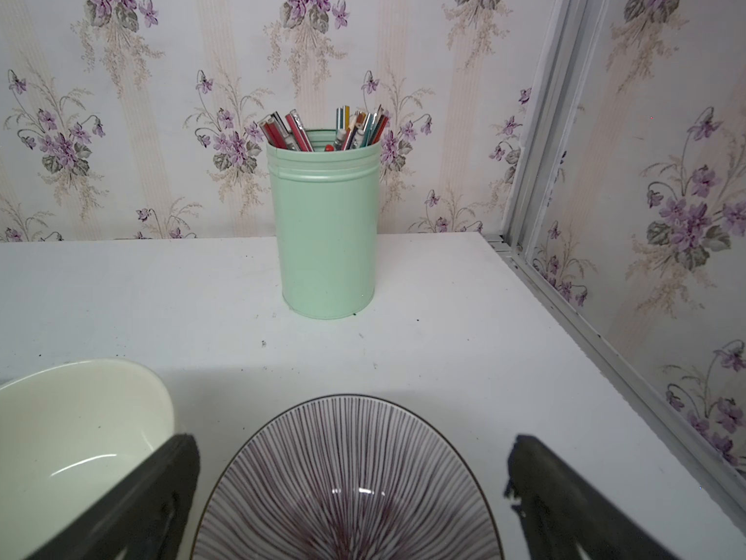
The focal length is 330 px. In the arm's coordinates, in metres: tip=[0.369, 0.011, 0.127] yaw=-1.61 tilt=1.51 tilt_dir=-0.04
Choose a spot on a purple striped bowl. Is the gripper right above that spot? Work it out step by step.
Purple striped bowl: pixel (346, 507)
Spot straight below the gripper: below the picture
Offset right in the picture ~ 0.000 m
Offset up in the picture ~ 0.031 m
Picture right, in the arm's axes = (cos(yaw), sin(yaw)) = (cos(-1.61), sin(-1.61)) = (-0.039, -0.999)
Picture up, in the arm's axes = (-sin(yaw), cos(yaw)) = (0.999, -0.039)
Move = offset right * picture right + offset up * picture up = 0.000 * (-0.039, -0.999) + 0.031 * (0.999, -0.039) = (0.031, -0.001) m
Goal = tip + move = (0.369, 0.011) + (0.031, -0.001) = (0.400, 0.010) m
Distance to move = sqrt(0.031**2 + (-0.001)**2) = 0.031 m
Lined up (within 0.02 m)? 0.031 >= 0.02, so no
